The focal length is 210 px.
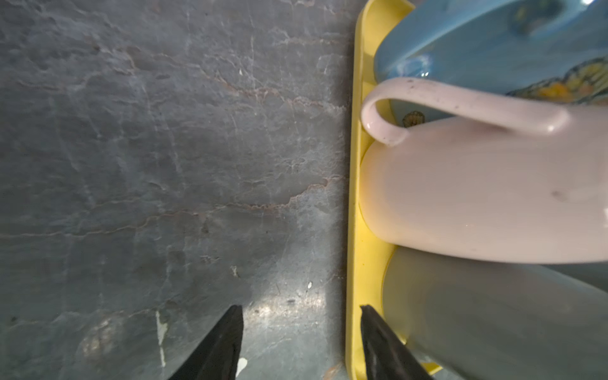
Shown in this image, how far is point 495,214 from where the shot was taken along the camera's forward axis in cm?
9.5

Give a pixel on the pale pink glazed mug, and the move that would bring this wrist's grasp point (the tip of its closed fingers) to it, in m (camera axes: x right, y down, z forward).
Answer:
(477, 198), offset (0.082, -0.049, 0.004)

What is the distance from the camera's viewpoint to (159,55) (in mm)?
100

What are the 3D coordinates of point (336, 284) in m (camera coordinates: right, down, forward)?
(0.024, 0.059, 0.148)

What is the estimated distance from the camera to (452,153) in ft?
0.34

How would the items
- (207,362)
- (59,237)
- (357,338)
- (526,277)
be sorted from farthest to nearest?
(357,338) > (526,277) > (59,237) > (207,362)

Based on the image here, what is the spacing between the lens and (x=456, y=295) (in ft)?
0.42

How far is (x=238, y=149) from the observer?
4.62 inches

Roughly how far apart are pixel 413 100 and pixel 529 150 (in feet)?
0.16

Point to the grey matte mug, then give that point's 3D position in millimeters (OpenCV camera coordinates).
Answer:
(493, 322), at (101, 64, 112)

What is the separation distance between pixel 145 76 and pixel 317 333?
0.544 ft

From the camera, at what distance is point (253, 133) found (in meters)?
0.12

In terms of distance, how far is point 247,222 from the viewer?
12.0cm

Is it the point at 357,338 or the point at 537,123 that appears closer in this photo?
the point at 537,123

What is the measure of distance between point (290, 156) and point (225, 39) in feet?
0.22

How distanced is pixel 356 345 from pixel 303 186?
0.360ft

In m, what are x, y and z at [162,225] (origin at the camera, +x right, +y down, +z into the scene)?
(-0.067, 0.014, 0.101)

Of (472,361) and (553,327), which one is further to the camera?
(472,361)

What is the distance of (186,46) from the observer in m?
0.10
